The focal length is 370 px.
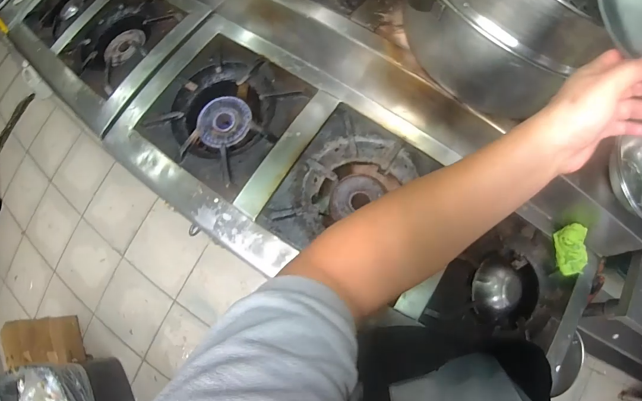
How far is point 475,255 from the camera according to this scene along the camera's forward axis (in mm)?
696

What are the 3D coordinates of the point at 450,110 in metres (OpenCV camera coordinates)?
(0.231, -0.165, 0.618)

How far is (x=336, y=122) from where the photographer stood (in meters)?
0.737

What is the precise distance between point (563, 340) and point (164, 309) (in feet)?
4.546

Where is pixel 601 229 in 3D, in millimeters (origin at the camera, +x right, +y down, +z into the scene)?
(623, 69, 642)

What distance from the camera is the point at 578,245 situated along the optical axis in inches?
24.28

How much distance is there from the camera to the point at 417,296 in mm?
659

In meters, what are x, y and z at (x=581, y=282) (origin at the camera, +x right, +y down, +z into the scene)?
(0.557, 0.185, 0.632)

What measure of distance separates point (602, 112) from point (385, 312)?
0.510 m

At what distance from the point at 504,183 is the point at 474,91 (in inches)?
15.71

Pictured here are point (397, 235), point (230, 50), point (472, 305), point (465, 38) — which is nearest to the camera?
point (397, 235)

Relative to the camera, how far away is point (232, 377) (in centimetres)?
18.0

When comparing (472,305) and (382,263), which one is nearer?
(382,263)

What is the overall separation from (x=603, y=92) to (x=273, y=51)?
72.6 centimetres

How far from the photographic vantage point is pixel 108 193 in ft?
4.630

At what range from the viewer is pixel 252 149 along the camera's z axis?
28.01 inches

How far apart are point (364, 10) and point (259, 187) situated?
39.3cm

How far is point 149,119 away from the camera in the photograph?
73.3 centimetres

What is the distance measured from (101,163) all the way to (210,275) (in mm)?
718

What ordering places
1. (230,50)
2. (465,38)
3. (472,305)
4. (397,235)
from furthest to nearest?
(230,50) > (472,305) > (465,38) > (397,235)

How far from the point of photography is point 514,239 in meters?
0.685

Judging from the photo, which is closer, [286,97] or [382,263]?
[382,263]

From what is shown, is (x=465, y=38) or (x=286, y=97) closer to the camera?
(x=465, y=38)
